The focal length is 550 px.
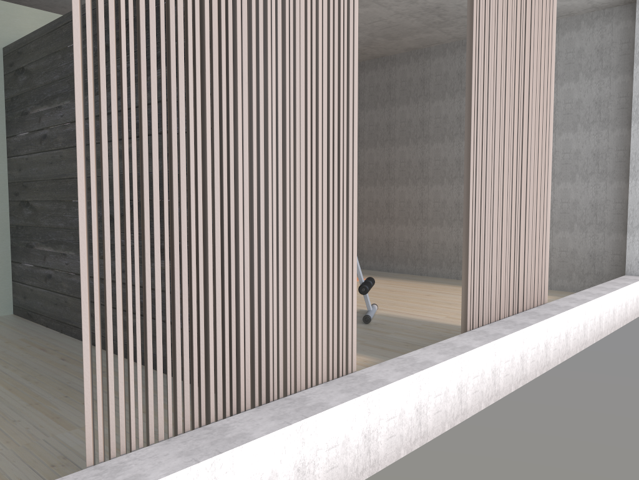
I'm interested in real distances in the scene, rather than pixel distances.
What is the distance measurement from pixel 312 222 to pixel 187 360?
2.20 feet

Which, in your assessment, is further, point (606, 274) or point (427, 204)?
point (427, 204)

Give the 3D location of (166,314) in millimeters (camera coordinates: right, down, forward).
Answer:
(-437, 213, 1584)

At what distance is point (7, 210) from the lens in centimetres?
450

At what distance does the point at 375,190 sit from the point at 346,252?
206 inches

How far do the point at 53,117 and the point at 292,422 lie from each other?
3.09 metres

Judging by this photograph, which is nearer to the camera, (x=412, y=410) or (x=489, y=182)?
(x=412, y=410)

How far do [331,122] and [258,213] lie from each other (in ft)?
1.53

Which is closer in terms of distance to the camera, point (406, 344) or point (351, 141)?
point (351, 141)

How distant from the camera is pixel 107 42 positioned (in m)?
3.25

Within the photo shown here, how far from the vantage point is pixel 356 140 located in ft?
7.10

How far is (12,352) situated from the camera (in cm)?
343

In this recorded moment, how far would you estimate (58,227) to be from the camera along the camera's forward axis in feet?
12.6

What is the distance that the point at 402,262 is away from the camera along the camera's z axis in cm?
706

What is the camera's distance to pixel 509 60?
10.2 ft

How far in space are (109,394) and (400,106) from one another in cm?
608

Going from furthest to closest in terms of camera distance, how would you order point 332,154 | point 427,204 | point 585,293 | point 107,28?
point 427,204, point 585,293, point 107,28, point 332,154

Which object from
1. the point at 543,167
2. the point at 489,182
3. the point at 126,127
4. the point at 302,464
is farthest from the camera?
the point at 543,167

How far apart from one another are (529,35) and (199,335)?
108 inches

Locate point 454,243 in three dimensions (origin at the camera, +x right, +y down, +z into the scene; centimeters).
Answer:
(160, 4, 654)

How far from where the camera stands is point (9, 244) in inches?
178

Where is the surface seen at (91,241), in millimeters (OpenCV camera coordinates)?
(-1451, 10, 3522)

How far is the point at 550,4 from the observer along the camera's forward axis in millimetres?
3510
